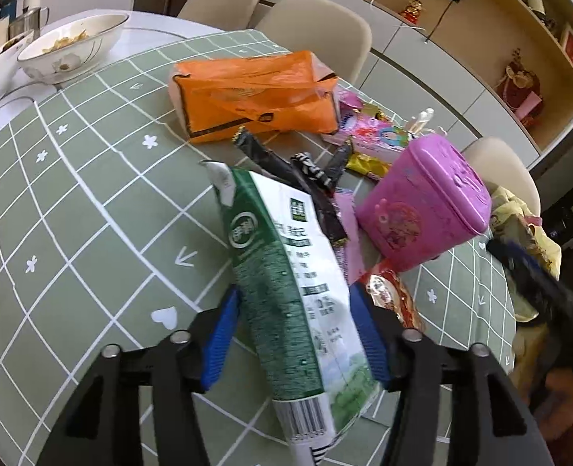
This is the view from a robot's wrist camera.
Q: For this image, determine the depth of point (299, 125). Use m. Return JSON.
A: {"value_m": 0.189}
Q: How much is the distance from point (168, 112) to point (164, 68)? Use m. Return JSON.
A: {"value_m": 0.103}
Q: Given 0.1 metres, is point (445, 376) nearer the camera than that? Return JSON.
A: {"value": true}
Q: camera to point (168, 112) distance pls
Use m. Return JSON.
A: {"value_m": 0.195}
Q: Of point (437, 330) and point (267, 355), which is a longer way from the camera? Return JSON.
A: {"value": "point (437, 330)"}
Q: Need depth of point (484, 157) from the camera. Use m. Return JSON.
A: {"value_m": 0.345}
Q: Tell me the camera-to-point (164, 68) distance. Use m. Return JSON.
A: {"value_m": 0.228}
